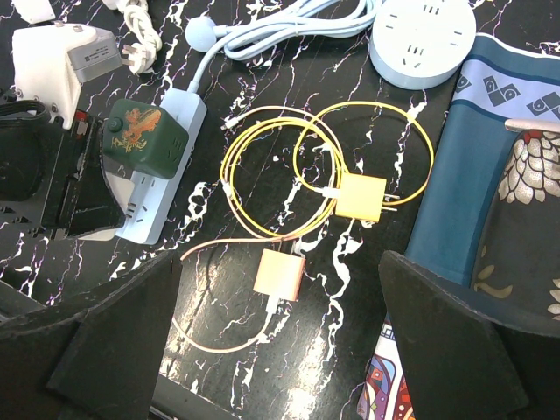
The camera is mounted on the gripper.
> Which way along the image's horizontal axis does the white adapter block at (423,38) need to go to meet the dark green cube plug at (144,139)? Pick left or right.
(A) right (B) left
B
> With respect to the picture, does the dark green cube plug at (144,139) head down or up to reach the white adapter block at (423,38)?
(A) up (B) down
A
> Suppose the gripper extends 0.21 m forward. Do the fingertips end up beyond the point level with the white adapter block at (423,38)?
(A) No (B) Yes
A
